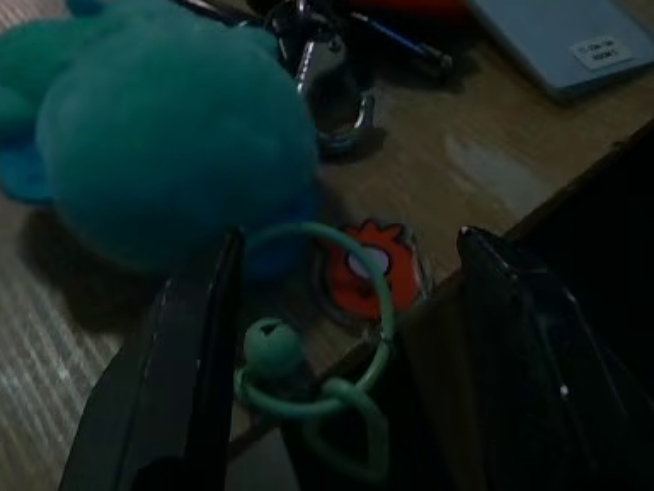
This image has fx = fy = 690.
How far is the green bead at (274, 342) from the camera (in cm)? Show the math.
True size: about 1.3 cm
Edge pixels: (274, 319), (274, 379)
Size in the image = 379 - 319 = 60 px
Distance from the camera = focal length * true size / size in the image = 690 * 1.3 / 60 = 14.9 cm
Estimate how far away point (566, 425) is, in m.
0.071
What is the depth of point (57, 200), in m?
0.147
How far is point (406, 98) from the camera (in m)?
0.222
